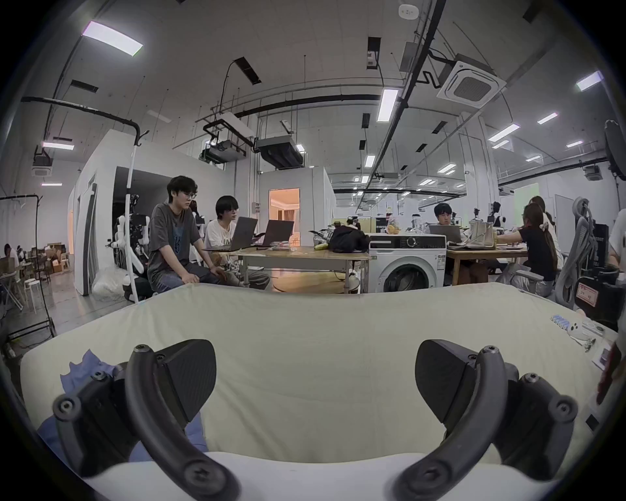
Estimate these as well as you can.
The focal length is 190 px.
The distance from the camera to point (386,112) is 3.0 m.
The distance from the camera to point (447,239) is 1.4 m.
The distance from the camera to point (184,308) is 0.6 m.
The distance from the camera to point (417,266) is 1.2 m.
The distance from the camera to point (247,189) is 5.7 m.
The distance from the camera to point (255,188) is 6.0 m.
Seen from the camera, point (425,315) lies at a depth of 0.6 m.
